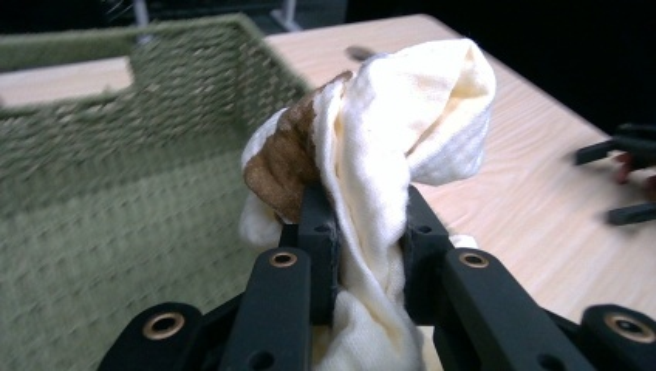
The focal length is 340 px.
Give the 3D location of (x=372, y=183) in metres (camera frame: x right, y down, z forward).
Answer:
(0.011, -0.001, 0.084)

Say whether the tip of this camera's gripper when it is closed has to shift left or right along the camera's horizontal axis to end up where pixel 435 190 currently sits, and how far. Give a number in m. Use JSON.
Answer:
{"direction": "right", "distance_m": 0.106}

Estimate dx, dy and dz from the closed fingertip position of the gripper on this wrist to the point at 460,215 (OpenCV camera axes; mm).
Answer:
(127, 23, 234)

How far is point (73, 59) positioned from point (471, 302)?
0.285 m

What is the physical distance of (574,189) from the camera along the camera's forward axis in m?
0.414

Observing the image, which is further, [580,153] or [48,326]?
[580,153]

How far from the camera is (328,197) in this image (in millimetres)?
91

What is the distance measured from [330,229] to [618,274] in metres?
0.403

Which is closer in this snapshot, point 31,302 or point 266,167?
point 266,167

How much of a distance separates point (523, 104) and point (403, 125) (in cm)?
53.0

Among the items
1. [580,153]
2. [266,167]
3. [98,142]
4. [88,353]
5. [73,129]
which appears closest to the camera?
[266,167]

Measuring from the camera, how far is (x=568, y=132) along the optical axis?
50.0 centimetres

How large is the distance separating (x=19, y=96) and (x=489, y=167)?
509mm

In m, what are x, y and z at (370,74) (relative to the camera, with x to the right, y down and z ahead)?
(0.011, -0.030, 0.091)

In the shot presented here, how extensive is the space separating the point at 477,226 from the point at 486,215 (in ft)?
0.071

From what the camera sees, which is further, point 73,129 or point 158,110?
point 158,110

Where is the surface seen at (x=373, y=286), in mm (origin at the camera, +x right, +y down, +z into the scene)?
(11, 23, 78)

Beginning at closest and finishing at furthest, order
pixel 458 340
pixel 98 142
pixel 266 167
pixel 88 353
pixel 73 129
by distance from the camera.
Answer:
pixel 458 340 → pixel 266 167 → pixel 88 353 → pixel 73 129 → pixel 98 142

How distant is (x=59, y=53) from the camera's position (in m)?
0.223

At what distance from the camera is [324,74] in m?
0.460

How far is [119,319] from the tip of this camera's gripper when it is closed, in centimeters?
20.2

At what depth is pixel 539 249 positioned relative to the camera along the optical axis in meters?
0.340

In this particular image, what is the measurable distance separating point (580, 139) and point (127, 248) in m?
0.589

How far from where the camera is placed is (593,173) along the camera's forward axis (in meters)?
0.445

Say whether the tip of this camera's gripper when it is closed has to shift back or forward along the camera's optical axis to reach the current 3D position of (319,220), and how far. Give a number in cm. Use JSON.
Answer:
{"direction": "back", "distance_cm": 3.0}

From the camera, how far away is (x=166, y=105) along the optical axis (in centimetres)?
29.8

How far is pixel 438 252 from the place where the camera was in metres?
0.078
